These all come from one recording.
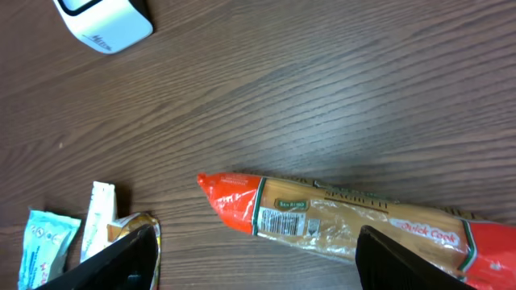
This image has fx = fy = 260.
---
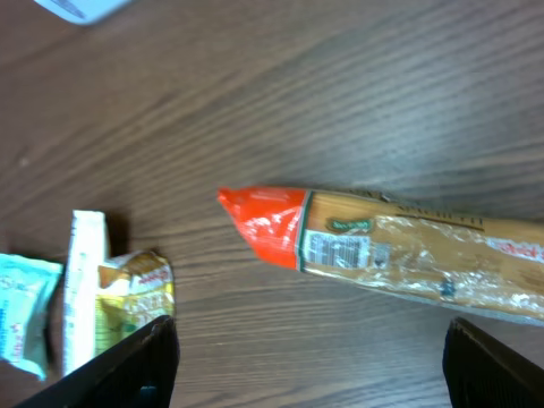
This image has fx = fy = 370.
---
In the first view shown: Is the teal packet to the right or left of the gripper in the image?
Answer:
left
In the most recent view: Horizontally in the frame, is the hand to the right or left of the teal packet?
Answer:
right
